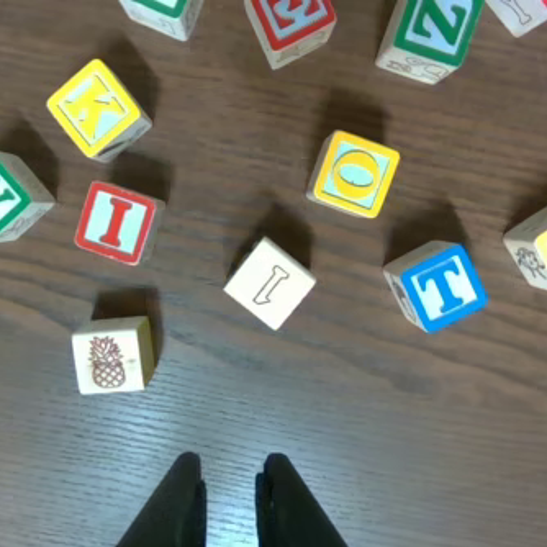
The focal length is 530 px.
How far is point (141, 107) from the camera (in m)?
0.252
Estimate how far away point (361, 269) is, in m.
0.261
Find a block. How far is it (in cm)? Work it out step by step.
Location: (94, 107)
Edges: (69, 137), (126, 90)
Apparent size = sqrt((126 - 69)^2 + (137 - 90)^2) = 74 px
True size: about 3.1 cm
Distance = focal length * true size / apparent size = 530 * 3.1 / 74 = 22.2 cm
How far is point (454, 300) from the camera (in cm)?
23.2
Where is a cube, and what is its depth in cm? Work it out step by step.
Location: (356, 169)
Edges: (318, 162), (389, 188)
Apparent size = sqrt((389 - 318)^2 + (188 - 162)^2) = 76 px
True size: about 3.2 cm
Distance = focal length * true size / apparent size = 530 * 3.2 / 76 = 22.3 cm
